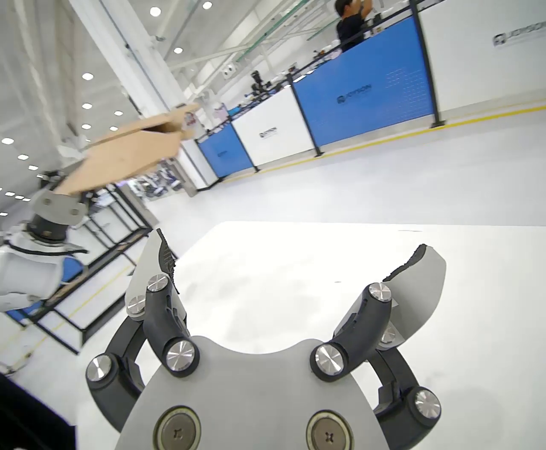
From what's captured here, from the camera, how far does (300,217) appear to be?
6.018 feet

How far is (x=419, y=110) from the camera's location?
1.901 m

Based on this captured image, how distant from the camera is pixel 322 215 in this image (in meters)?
1.671

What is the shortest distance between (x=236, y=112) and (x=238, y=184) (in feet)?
3.990

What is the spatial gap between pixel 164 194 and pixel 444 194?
503.3 cm

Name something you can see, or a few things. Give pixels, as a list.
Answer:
- carton (127,154)

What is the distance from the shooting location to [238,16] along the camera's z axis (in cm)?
396.4

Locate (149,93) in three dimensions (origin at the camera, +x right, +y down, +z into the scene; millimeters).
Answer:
(-1713, -1848, 3018)

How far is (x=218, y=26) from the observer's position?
160.79 inches

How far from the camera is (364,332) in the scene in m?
0.067

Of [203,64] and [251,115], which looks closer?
[251,115]

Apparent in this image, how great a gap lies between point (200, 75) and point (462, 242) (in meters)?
6.150

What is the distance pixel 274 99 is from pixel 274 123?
1.069ft

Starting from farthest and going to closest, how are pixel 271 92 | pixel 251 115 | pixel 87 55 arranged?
pixel 87 55 > pixel 251 115 > pixel 271 92

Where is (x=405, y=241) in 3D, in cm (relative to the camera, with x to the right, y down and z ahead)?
(22.3, 3.9, 31.8)

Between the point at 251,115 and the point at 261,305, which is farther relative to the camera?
the point at 251,115

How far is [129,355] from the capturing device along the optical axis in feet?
0.251

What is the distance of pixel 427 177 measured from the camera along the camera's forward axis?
1386 millimetres
